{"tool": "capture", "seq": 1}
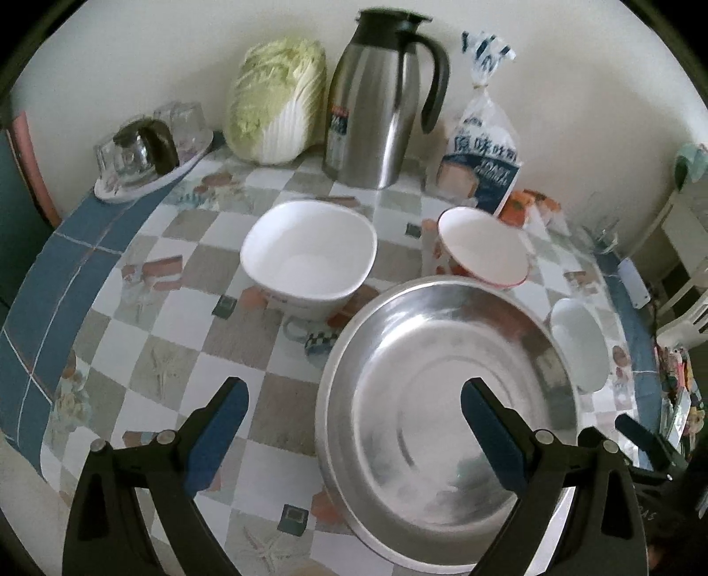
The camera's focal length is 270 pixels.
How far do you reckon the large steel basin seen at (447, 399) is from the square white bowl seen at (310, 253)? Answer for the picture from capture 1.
Around 199 mm.
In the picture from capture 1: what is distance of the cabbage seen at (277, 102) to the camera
Around 276 mm.
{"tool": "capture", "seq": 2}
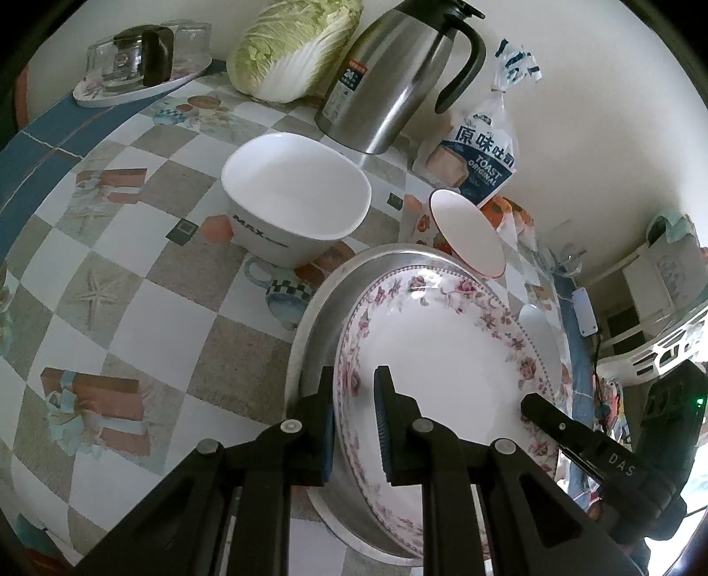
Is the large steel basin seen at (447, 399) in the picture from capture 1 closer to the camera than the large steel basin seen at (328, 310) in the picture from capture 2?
No.
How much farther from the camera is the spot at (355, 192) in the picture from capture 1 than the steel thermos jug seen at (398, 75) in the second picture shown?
128 mm.
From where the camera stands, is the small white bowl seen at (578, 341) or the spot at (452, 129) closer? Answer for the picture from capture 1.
The small white bowl seen at (578, 341).
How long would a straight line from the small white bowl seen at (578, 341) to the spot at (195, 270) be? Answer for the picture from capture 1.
Around 465 mm.
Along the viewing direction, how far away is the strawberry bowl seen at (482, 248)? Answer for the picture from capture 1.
Around 306 mm.
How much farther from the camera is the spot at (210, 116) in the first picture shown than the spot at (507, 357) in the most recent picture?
238 mm.
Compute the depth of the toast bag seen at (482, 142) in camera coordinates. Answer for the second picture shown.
Around 298 mm.
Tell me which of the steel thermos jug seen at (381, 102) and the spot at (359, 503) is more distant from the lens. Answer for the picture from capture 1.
The steel thermos jug seen at (381, 102).
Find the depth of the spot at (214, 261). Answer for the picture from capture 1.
Around 276 mm.
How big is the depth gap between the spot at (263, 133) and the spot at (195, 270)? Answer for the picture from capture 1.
Around 47 mm.
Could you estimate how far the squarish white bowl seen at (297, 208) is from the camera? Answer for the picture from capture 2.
Around 243 mm.
